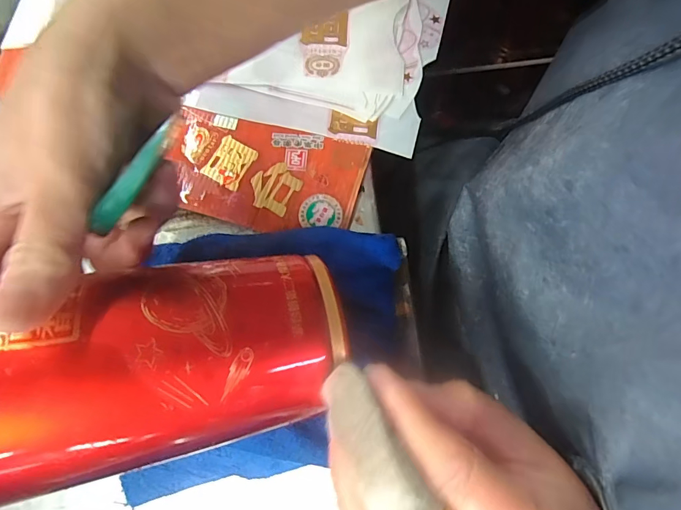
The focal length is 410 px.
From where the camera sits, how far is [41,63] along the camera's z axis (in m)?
0.142

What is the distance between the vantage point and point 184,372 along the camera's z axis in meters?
0.149

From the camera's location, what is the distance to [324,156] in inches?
10.78

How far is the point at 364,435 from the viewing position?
144 mm

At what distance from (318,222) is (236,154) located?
0.236 ft

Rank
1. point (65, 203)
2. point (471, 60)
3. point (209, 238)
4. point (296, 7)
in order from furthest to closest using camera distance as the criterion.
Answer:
point (471, 60)
point (209, 238)
point (296, 7)
point (65, 203)

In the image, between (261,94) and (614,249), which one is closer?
(614,249)

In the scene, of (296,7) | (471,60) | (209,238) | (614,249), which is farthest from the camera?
(471,60)

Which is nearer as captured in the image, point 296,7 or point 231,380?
point 231,380

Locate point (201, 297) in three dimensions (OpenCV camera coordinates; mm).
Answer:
(-54, 16, 160)

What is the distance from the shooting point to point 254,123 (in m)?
0.277

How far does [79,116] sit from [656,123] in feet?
0.683

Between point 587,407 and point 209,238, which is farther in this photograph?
point 209,238

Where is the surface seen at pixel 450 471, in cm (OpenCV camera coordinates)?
(3.6, 7.2, 13.7)

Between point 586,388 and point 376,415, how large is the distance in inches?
3.63

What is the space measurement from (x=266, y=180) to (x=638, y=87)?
20.0cm

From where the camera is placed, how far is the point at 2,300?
12.4 centimetres

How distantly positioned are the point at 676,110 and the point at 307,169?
0.189 meters

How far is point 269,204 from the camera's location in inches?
10.53

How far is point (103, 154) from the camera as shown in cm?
15.1

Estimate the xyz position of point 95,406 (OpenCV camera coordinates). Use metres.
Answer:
(-0.092, 0.057, 0.156)

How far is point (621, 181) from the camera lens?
161mm

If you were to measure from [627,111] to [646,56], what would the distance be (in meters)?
0.023
